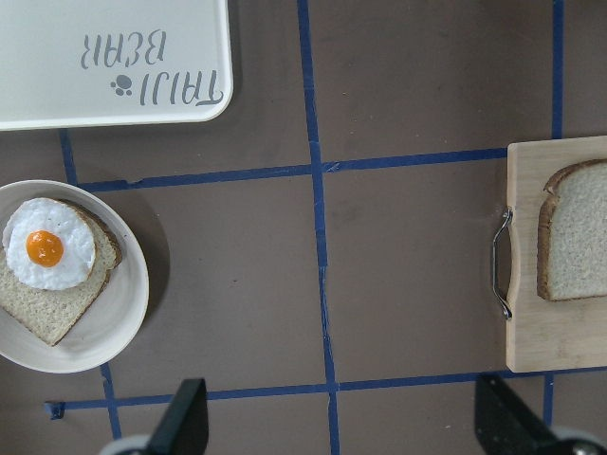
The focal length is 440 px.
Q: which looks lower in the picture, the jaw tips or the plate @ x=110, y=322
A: The jaw tips are lower in the picture.
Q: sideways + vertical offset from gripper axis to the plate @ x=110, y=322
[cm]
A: The in-plane displacement from the gripper axis to the plate @ x=110, y=322 amounts to 21.8 centimetres to the left and 7.6 centimetres down.
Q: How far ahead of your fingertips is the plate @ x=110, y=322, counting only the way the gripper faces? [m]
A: Along the tool axis, the plate @ x=110, y=322 sits beyond the tool tip by 0.296 metres.
